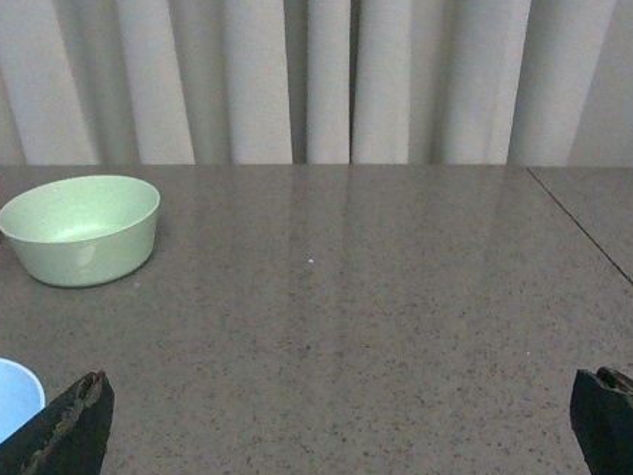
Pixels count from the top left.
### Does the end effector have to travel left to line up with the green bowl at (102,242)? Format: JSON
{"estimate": true}

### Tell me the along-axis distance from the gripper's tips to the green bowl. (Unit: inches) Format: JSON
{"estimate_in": 10.4}

